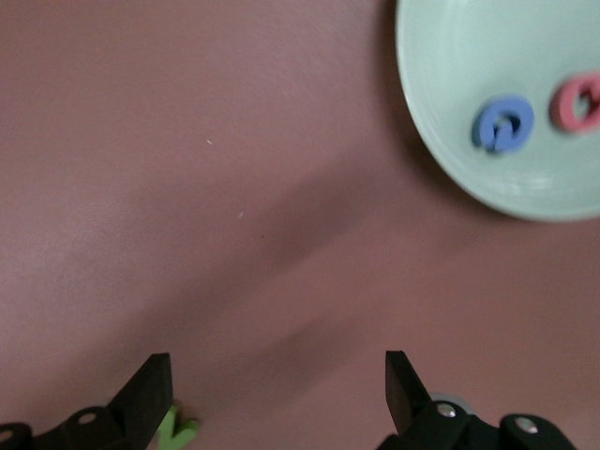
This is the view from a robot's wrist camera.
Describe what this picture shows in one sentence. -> Two black gripper fingers reach in from the bottom over a pinkish-brown surface, with a green piece by the left finger and a pale green plate holding a blue and a red letter-like piece at the upper right.
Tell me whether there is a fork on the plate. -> No, there is no fork on the plate.
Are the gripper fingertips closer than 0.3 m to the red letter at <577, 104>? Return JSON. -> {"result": true}
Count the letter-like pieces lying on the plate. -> Two.
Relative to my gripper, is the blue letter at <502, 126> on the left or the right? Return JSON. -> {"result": "right"}
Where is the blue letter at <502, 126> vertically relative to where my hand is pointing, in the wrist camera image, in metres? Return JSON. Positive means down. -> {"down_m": -0.112}
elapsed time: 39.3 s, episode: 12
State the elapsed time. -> 39.3 s
